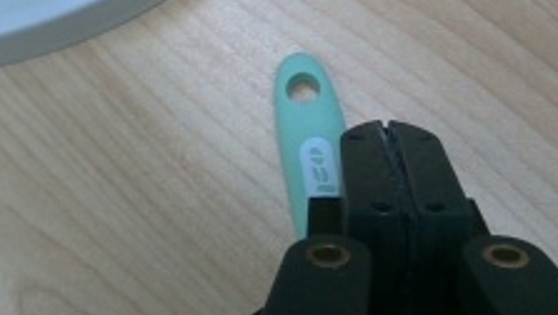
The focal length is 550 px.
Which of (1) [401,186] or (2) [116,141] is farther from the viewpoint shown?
(2) [116,141]

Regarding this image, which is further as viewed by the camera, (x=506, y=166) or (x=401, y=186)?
(x=506, y=166)

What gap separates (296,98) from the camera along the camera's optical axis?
0.412 feet

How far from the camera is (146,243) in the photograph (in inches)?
4.81

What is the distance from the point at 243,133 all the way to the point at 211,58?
2.0 cm

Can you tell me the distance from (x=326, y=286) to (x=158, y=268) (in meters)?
0.065

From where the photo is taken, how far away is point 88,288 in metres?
0.121

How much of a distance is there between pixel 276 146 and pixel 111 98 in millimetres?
40

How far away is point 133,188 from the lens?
0.125m

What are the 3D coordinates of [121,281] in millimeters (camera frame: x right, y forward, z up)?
(-33, 121, -26)

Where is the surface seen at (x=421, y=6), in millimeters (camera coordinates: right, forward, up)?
(35, 128, 37)

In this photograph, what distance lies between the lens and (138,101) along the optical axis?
0.425 ft

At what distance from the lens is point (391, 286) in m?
0.076

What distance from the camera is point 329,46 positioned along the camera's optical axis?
0.128 meters

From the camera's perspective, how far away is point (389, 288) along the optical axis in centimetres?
7.6

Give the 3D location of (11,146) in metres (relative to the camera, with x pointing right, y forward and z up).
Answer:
(-0.060, 0.130, 0.003)

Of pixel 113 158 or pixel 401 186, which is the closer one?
pixel 401 186

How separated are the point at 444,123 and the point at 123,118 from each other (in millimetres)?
73

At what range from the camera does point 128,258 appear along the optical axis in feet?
0.400

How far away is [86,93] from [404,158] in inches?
3.15

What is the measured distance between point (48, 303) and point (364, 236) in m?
0.078
